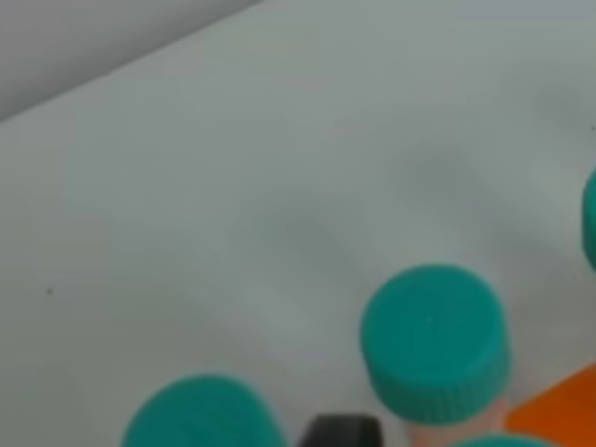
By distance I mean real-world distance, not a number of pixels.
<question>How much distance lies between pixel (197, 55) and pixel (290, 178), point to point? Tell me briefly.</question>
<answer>Approximately 5.7 cm.</answer>
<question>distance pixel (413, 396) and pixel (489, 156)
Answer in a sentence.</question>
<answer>The distance is about 17.9 cm.</answer>
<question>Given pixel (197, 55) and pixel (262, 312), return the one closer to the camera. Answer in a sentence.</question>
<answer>Pixel (262, 312) is the nearer one.</answer>
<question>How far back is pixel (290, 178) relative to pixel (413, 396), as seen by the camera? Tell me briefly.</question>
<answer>Just about 18.0 cm.</answer>
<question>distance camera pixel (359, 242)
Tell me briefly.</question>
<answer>Maybe 34.6 cm.</answer>
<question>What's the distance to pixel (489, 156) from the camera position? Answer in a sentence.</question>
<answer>The depth is 35.5 cm.</answer>
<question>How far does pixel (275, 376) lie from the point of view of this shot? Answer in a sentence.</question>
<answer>Its depth is about 32.8 cm.</answer>
